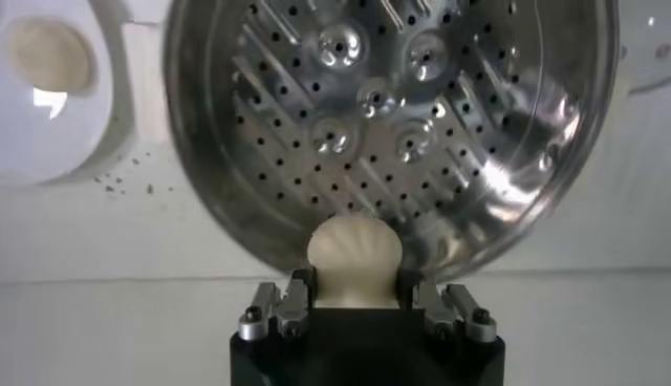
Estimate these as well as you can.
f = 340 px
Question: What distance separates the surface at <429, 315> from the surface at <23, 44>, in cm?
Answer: That's roughly 47.0 cm.

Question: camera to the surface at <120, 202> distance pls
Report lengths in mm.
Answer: Depth: 438 mm.

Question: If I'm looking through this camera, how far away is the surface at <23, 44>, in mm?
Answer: Roughly 356 mm.

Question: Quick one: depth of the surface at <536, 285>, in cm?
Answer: Estimated at 51.3 cm.

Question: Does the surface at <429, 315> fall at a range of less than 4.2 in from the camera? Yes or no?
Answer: No

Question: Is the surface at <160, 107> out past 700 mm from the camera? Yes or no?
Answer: No

